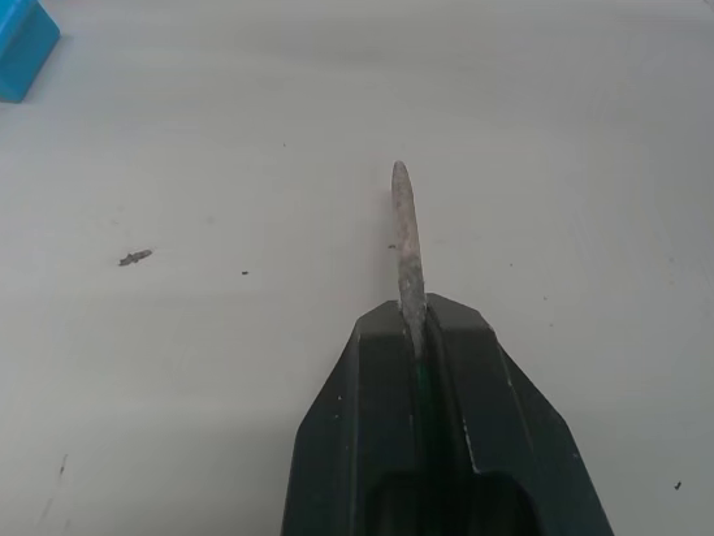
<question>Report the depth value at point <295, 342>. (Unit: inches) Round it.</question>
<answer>Roughly 4 inches.</answer>
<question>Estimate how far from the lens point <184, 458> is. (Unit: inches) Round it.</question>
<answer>It's 4 inches away.</answer>
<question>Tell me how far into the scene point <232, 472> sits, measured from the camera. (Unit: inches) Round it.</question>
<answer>Depth: 4 inches.</answer>
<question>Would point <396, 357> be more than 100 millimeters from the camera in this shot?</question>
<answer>Nope</answer>
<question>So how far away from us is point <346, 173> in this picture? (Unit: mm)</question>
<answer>It's 129 millimeters away.</answer>
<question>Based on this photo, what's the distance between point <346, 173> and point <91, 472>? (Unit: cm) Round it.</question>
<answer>8 centimeters or so.</answer>
